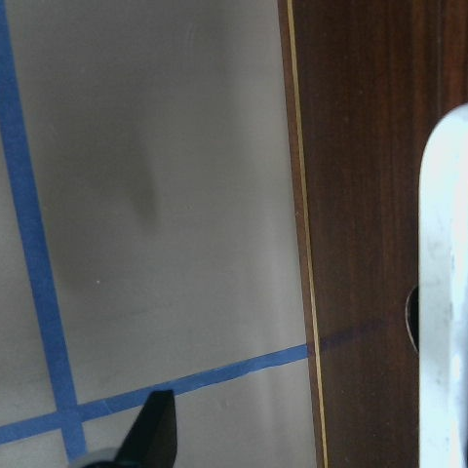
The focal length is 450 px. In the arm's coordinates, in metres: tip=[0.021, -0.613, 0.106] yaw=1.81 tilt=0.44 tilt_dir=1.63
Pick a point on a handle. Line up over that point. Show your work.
Handle: at (459, 141)
Spot straight below the gripper: (215, 304)
Error right in the image ≈ 0.014 m
Error up in the image ≈ 0.088 m
Image right, in the arm's axes = (cos(yaw), sin(yaw)) = (cos(1.81), sin(1.81)) = (-0.237, 0.972)
Image up, in the arm's axes = (-sin(yaw), cos(yaw)) = (-0.972, -0.237)
Move = error right × image right + error up × image up = 0.014 × (-0.237, 0.972) + 0.088 × (-0.972, -0.237) = (-0.089, -0.007) m
Target = tip + move = (0.021, -0.613) + (-0.089, -0.007) = (-0.068, -0.620) m
Length of the move = √((-0.089)² + (-0.007)²) = 0.089 m
Already lined up (within 0.02 m)? 0.089 ≥ 0.02, so no
